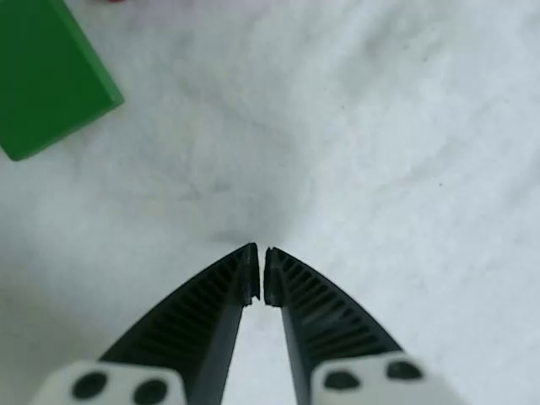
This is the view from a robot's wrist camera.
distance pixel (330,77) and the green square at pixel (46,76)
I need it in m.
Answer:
0.077 meters.
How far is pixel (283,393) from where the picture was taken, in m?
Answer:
0.145 meters.
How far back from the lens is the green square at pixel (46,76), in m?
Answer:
0.098 meters.
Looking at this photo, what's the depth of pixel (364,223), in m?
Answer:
0.127 meters.
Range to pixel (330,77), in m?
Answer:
0.113 meters.
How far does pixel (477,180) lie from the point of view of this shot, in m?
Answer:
0.125 meters.
